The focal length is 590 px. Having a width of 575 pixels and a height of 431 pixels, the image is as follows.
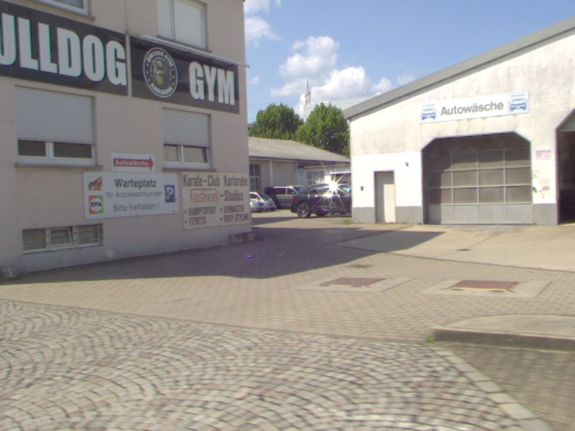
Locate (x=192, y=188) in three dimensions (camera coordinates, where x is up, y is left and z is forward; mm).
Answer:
(697, 2550, 15895)

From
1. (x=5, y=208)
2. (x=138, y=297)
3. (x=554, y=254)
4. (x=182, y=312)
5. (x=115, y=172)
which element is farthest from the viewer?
(x=115, y=172)

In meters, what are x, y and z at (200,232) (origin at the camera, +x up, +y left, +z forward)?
(-0.45, 2.37, 16.18)

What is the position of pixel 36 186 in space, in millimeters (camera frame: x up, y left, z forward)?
(569, 5075, 11961)

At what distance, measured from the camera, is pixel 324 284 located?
9241 millimetres

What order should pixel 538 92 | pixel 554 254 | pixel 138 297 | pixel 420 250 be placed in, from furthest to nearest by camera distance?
pixel 538 92
pixel 420 250
pixel 554 254
pixel 138 297

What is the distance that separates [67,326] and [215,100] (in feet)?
35.8

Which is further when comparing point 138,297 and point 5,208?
point 5,208

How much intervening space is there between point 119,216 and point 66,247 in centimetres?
151

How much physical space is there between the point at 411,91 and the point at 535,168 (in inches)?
212

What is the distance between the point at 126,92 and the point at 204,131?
115 inches

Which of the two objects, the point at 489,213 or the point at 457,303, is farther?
the point at 489,213

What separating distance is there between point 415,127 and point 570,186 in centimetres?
773

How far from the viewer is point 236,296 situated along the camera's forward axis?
28.1ft

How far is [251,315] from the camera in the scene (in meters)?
7.16

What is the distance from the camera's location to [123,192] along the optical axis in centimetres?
1385

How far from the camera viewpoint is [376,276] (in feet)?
33.5

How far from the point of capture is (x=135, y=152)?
14.2 meters

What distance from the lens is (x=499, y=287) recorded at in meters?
8.19

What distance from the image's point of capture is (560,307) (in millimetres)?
6748

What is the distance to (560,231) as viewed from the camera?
1824 cm

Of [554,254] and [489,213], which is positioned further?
[489,213]

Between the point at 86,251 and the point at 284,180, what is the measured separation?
4459cm
